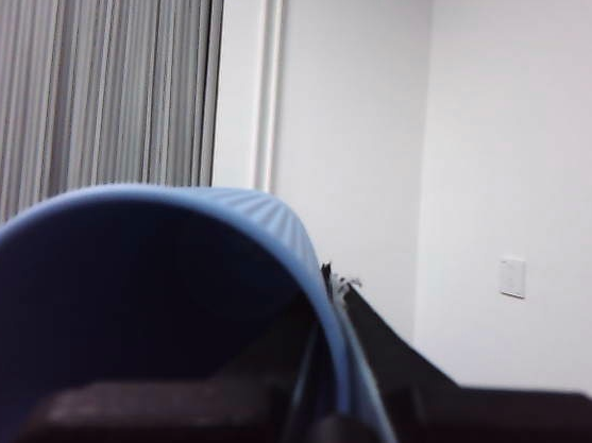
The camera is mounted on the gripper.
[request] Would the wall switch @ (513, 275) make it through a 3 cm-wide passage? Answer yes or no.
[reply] no
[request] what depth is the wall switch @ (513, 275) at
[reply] 1275 mm
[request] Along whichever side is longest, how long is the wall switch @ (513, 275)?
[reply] 102 mm
